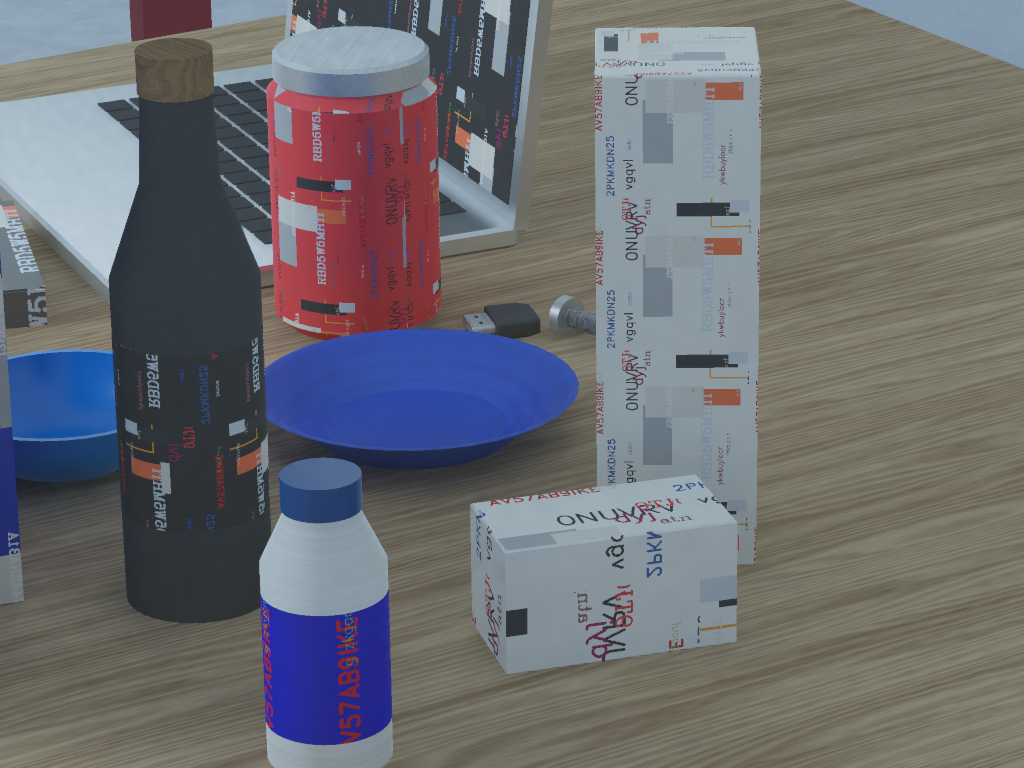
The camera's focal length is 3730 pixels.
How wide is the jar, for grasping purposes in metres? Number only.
0.08
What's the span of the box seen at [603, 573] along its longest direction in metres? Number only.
0.11
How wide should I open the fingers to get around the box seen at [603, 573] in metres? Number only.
0.07
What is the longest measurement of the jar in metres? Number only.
0.15
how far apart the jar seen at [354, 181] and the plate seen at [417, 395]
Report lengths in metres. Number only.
0.11
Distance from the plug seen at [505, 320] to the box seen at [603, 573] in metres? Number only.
0.36
